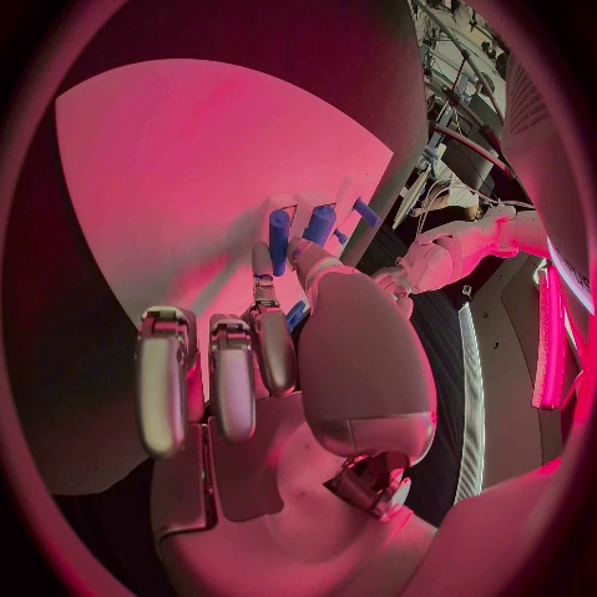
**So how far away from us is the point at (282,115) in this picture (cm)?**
7.5 centimetres

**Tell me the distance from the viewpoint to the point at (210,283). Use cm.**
11.9 centimetres

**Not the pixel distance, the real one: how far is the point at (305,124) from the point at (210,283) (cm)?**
11.6 centimetres

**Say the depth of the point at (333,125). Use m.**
0.105 metres

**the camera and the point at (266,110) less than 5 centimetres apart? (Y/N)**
N

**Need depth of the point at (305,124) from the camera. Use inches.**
3.5 inches

